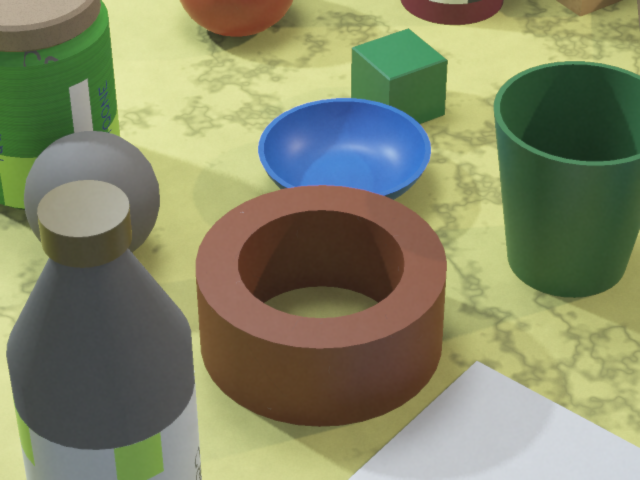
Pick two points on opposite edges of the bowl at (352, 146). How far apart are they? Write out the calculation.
True size ≈ 9.0 cm
Edge pixels: (260, 137), (430, 154)
Apparent size = √((430 − 260)² + (154 − 137)²) = 171 px
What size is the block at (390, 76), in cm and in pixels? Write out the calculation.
True size ≈ 5.3 cm
Edge pixels: (351, 76), (446, 76)
Apparent size = 446 − 351 = 95 px
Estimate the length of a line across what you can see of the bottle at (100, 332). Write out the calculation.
True size ≈ 6.3 cm
Edge pixels: (8, 339), (189, 326)
Apparent size = √((189 − 8)² + (339 − 326)²) = 181 px
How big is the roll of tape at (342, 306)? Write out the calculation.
True size ≈ 11.0 cm
Edge pixels: (198, 306), (444, 306)
Apparent size = 444 − 198 = 246 px
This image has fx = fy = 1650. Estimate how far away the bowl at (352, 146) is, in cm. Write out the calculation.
Depth = focal length × true size / apparent size = 1650 × 9.0 / 171 = 86.8 cm
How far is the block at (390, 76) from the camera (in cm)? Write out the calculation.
Depth = focal length × true size / apparent size = 1650 × 5.3 / 95 = 92.1 cm
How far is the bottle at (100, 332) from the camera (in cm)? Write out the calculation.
Depth = focal length × true size / apparent size = 1650 × 6.3 / 181 = 57.4 cm
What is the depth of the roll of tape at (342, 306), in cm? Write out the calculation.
Depth = focal length × true size / apparent size = 1650 × 11.0 / 246 = 73.8 cm
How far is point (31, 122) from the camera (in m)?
0.82
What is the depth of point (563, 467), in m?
0.71
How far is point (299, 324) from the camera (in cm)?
72.1
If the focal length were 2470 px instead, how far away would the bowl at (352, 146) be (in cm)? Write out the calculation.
Depth = focal length × true size / apparent size = 2470 × 9.0 / 171 = 130.0 cm
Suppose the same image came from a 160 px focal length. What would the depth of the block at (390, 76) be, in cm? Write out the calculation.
Depth = focal length × true size / apparent size = 160 × 5.3 / 95 = 8.9 cm
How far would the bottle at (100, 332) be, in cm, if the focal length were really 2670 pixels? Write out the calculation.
Depth = focal length × true size / apparent size = 2670 × 6.3 / 181 = 92.9 cm
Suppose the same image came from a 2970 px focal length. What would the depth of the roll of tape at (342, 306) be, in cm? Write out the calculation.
Depth = focal length × true size / apparent size = 2970 × 11.0 / 246 = 132.8 cm
